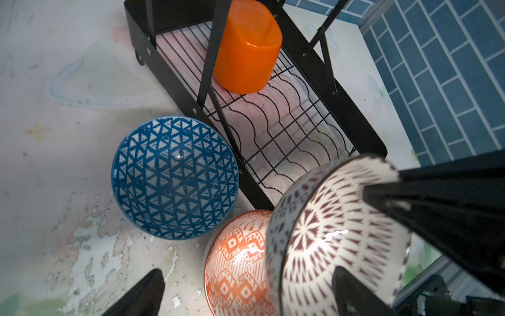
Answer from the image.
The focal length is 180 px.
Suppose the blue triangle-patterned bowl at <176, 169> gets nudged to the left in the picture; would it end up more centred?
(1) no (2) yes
1
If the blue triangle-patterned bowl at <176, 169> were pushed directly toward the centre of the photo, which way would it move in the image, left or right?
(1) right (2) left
1
